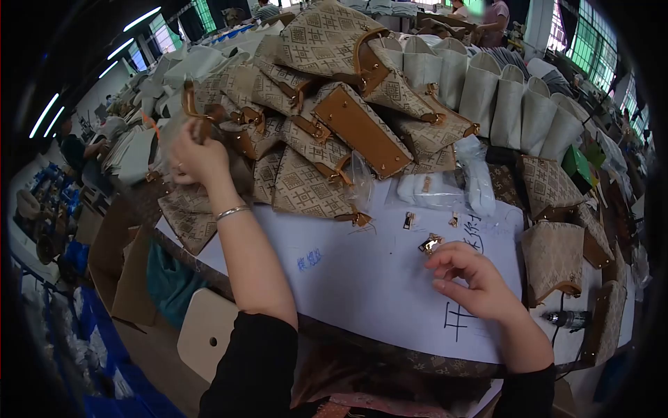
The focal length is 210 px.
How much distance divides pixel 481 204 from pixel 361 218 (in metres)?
0.249

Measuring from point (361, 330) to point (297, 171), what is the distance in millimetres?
287

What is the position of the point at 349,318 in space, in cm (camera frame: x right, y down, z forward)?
(2.1, 17.2, 31.7)

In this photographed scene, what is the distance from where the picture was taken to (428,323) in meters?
0.294

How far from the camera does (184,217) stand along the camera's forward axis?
39.5 centimetres

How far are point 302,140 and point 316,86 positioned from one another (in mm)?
100

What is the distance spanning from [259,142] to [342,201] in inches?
7.61

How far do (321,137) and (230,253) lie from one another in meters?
0.238

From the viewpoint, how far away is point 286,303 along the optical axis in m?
0.289

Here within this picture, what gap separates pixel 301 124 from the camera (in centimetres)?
33.4

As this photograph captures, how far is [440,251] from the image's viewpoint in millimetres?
243

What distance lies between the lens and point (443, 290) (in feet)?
0.732

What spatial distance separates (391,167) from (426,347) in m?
0.326

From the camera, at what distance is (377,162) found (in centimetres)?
37.8

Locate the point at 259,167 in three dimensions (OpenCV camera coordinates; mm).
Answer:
(-150, -88, 393)

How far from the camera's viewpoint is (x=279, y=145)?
1.404 ft

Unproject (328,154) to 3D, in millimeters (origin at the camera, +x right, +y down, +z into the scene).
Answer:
(-14, -99, 355)

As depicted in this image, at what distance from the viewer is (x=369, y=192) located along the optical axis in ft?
1.325
